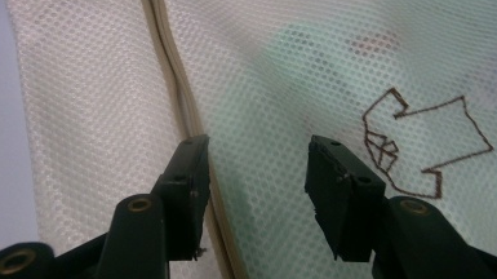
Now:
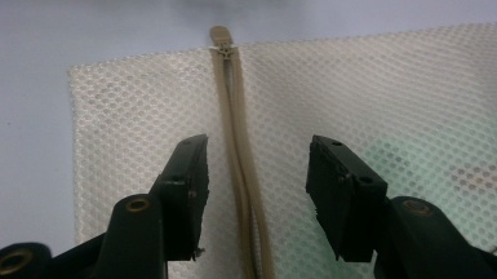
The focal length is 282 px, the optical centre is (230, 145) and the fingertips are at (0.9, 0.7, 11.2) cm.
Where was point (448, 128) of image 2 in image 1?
[347, 11]
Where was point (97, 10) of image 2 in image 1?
out of view
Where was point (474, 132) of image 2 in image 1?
[368, 11]
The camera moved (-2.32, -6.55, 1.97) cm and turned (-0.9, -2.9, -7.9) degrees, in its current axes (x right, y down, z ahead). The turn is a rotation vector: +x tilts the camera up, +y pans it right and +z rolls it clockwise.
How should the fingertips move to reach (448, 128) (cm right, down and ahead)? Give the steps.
In image 1: (347, 11)
Lens distortion: small
With the camera's turn undone = (347, 11) rotated by (0.9, 2.9, 7.9) degrees = (383, 21)
Shift in y = 21 − 128 = -107 px
Pixels from centre = 21 − 145 = -124 px
Depth = (focal length × move down − pixels from centre × move ahead) / shift = (282 × (-6.55) − (-124) × 1.97) / (-107) = (-1847.1 − (-244.28)) / (-107) = -1602.82 / (-107) = 15.0 cm
Right of the camera = (x − centre x) × depth / focal length = (448 − 230) × 15.0 / 282 = 11.6 cm
Down from the camera = (y − centre y) × depth / focal length = (128 − 145) × 15.0 / 282 = -0.9 cm
Offset = (right, down, depth) − fingertips = (11.6, -0.9, 15.0) − (0.9, 0.7, 11.2) = (10.7, -1.6, 3.8) cm
Between the fingers? no
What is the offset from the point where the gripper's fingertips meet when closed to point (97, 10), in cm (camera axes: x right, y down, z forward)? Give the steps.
In image 1: out of view, so can't triangulate
Depth ≈ 15.9 cm
Right of the camera = (x − centre x) × depth / focal length = (97 − 230) × 15.9 / 282 = -7.5 cm
Down from the camera = (y − centre y) × depth / focal length = (10 − 145) × 15.9 / 282 = -7.6 cm
Offset = (right, down, depth) − fingertips = (-7.5, -7.6, 15.9) − (0.9, 0.7, 11.2) = (-8.4, -8.3, 4.7) cm
Between the fingers? no
